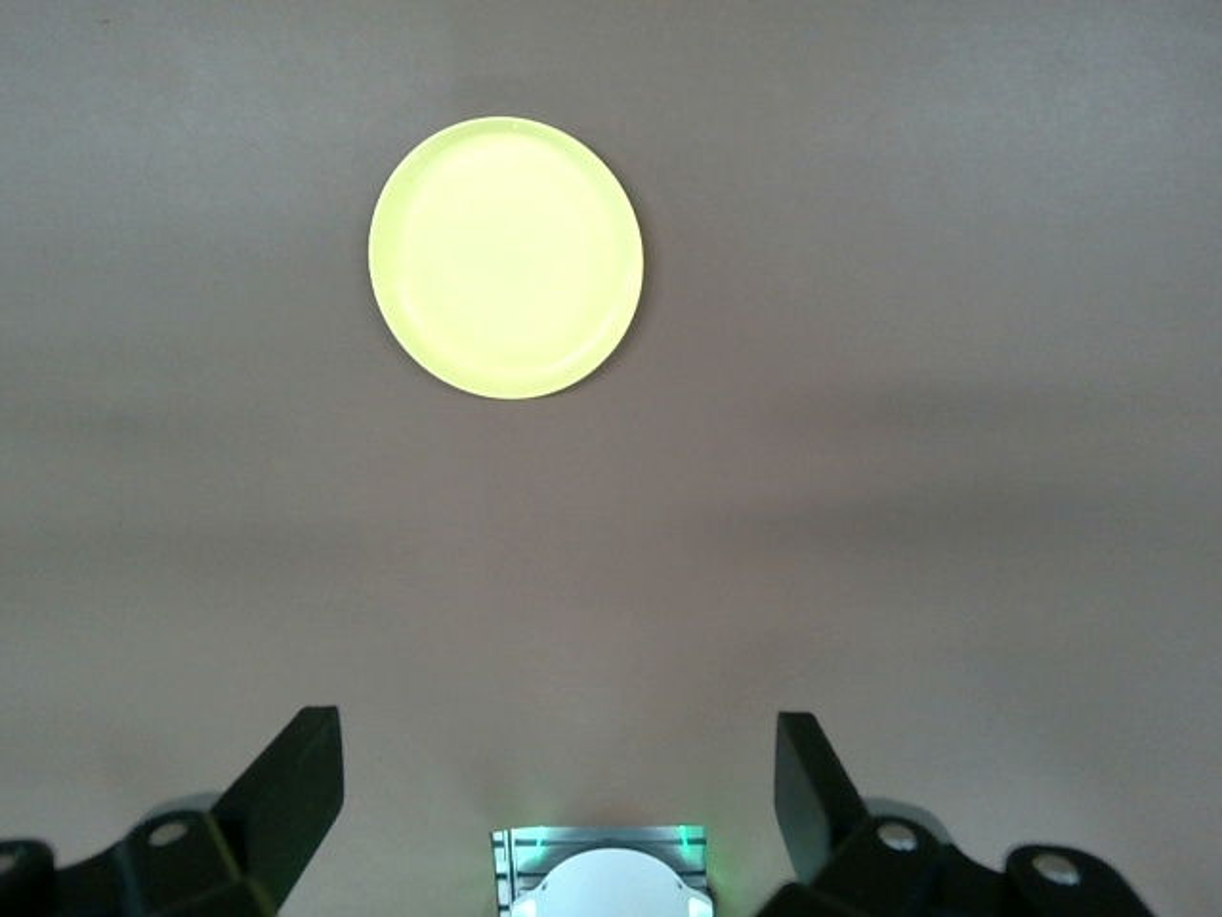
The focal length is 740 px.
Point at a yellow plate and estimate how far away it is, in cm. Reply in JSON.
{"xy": [508, 258], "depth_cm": 50.9}
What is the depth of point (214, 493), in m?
0.567
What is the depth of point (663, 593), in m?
0.596
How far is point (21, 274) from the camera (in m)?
0.515
